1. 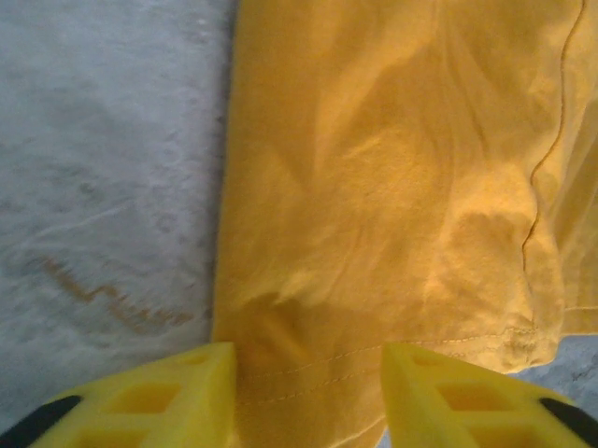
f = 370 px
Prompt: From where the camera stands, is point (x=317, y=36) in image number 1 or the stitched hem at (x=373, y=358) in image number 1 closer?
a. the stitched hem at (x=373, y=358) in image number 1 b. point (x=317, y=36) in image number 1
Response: b. point (x=317, y=36) in image number 1

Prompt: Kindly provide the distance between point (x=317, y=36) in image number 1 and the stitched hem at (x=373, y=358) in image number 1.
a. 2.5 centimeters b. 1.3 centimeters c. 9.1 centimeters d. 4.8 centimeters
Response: c. 9.1 centimeters

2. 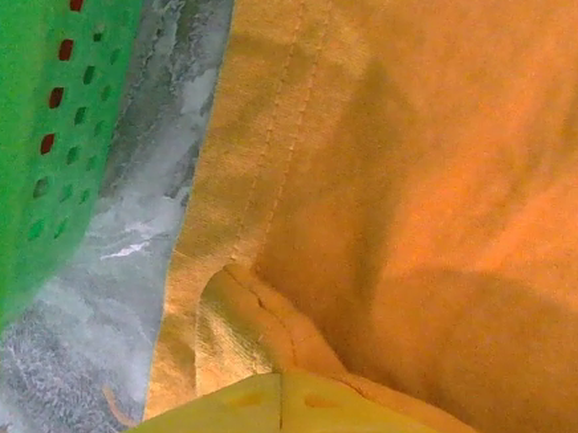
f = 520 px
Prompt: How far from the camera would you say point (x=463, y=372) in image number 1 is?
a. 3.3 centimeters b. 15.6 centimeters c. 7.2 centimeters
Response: c. 7.2 centimeters

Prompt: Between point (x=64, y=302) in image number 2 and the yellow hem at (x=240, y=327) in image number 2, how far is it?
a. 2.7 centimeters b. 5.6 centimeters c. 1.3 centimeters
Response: b. 5.6 centimeters

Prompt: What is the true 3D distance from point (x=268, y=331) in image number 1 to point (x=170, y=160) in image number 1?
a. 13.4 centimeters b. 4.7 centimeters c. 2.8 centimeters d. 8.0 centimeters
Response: b. 4.7 centimeters

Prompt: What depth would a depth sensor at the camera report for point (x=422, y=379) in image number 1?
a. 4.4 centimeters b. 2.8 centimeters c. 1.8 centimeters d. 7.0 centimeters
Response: d. 7.0 centimeters

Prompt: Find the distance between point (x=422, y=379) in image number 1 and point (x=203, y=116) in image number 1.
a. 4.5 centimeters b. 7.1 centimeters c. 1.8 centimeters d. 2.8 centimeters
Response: b. 7.1 centimeters

